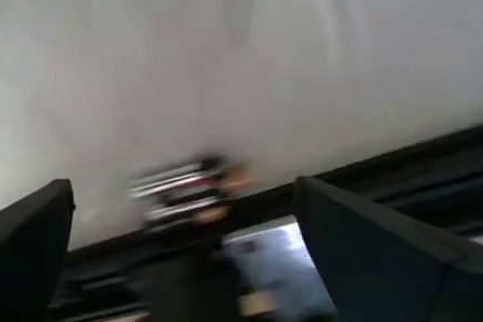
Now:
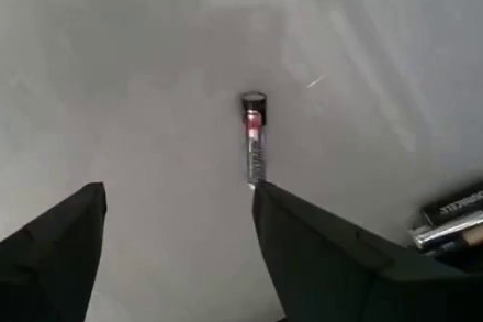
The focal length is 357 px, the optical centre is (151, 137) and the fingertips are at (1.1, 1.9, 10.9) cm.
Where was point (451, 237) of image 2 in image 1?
[183, 216]
